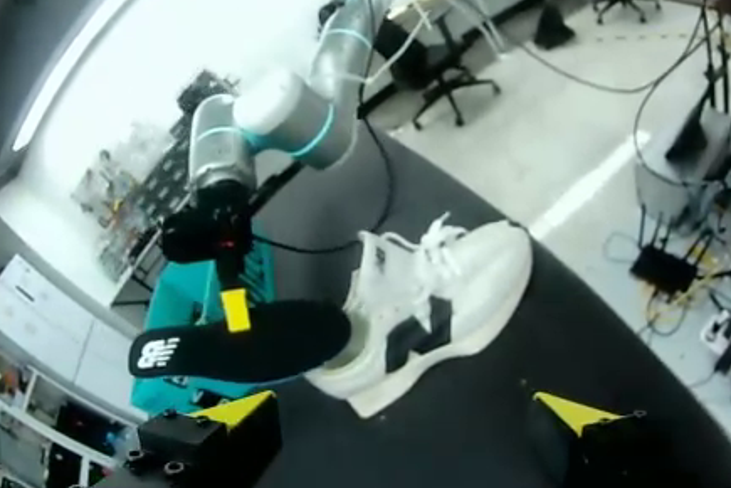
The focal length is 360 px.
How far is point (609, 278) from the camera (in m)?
0.990
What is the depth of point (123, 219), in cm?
264.3
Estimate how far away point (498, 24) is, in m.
3.086
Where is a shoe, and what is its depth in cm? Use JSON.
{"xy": [432, 300], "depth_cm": 35.3}
